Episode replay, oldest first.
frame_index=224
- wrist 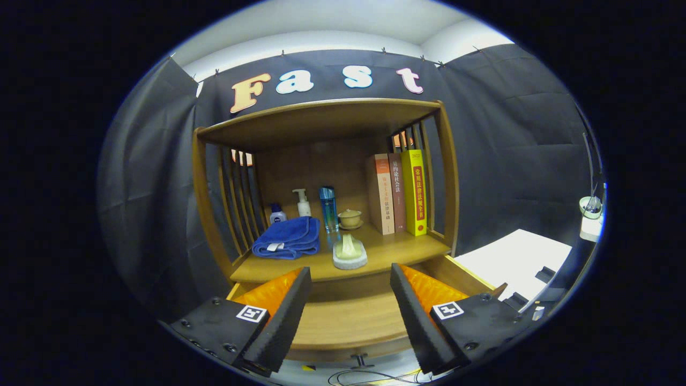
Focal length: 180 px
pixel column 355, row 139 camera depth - 0.649 m.
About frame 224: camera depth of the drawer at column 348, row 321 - 0.300 m.
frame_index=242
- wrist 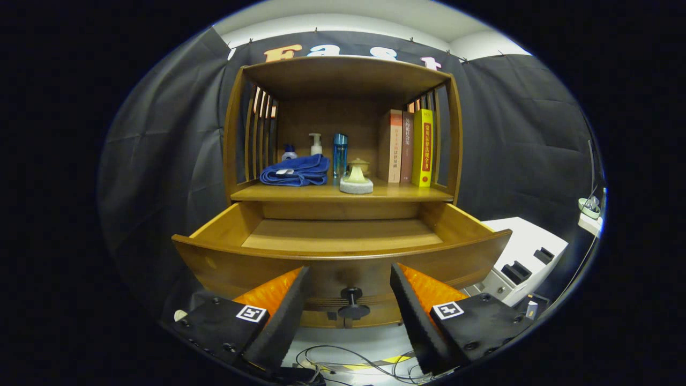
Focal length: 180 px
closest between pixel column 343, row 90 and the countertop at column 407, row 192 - The countertop at column 407, row 192.
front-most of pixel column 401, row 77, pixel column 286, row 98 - Pixel column 401, row 77.
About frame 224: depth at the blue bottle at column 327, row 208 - 0.622 m.
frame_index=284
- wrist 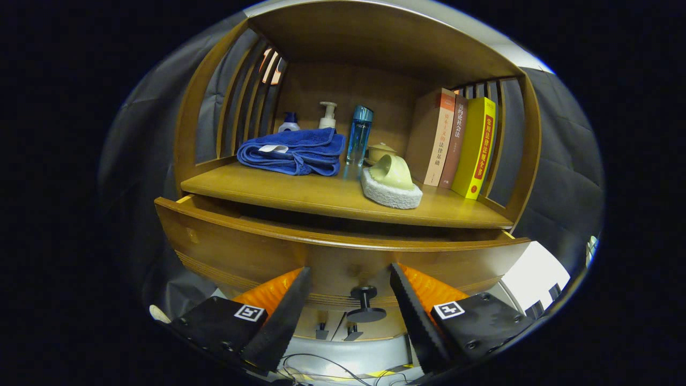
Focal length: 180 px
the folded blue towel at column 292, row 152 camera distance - 0.245 m.
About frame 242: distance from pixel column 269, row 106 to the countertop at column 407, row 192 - 0.579 m.
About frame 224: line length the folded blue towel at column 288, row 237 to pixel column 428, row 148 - 0.464 m.
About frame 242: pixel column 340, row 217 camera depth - 0.497 m.
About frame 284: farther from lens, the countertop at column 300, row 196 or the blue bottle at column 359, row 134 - The blue bottle.
